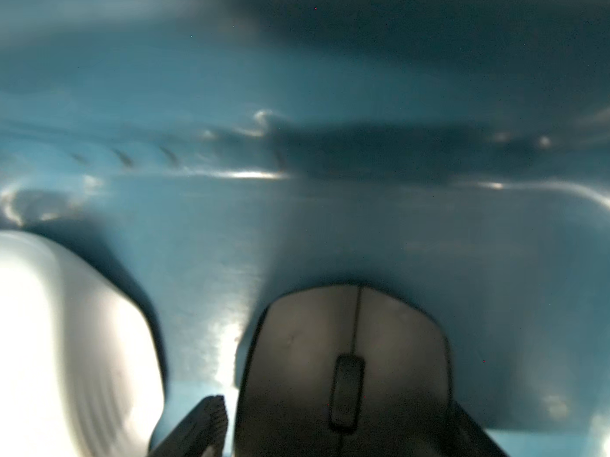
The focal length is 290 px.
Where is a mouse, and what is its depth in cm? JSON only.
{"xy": [347, 391], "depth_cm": 7.9}
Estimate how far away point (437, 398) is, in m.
0.08
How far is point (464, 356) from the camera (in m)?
0.09
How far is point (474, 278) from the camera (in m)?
0.08
